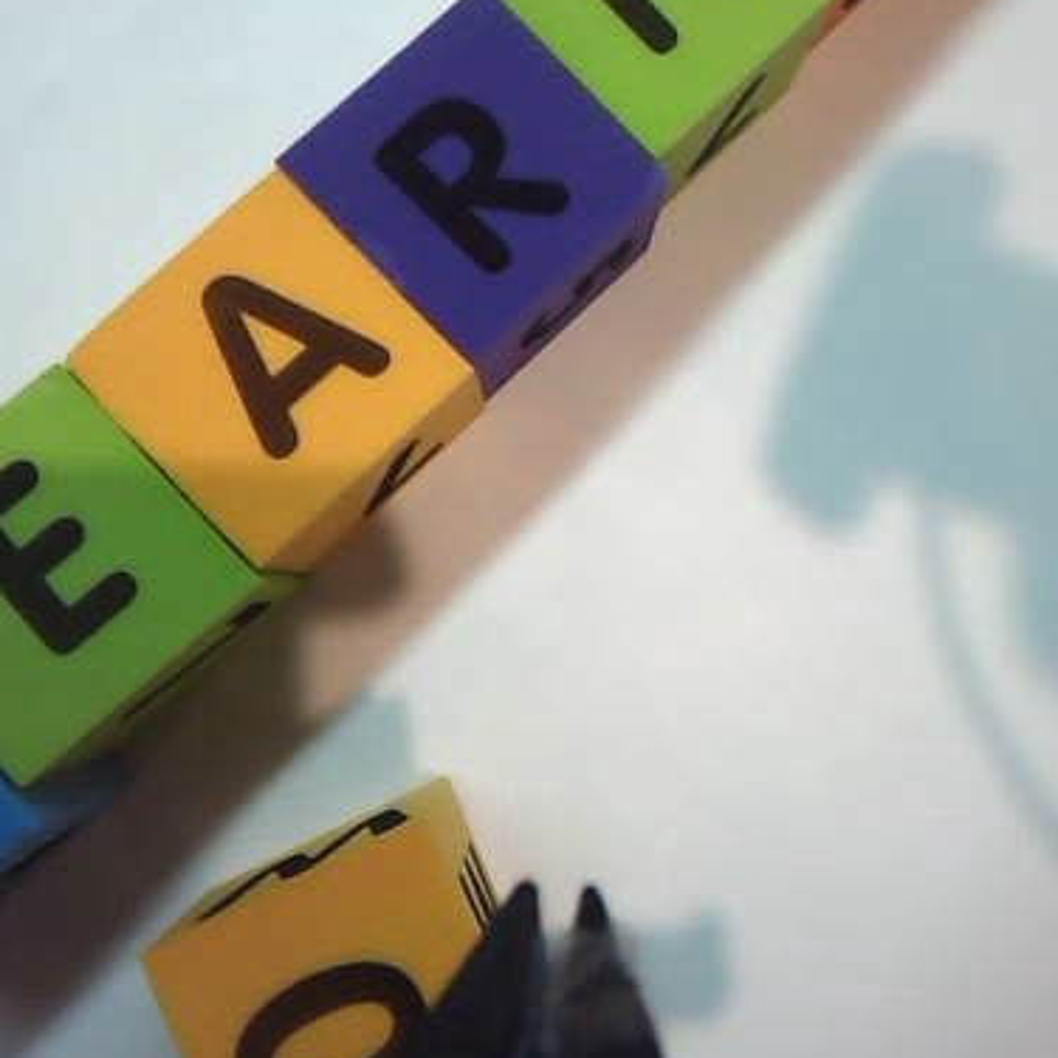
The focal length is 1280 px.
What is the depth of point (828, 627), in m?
0.278
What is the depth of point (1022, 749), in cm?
27.9
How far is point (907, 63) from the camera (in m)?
0.297
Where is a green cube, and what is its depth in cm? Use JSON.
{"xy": [43, 576], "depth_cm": 19.2}
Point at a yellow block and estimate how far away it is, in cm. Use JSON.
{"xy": [269, 365], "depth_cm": 20.0}
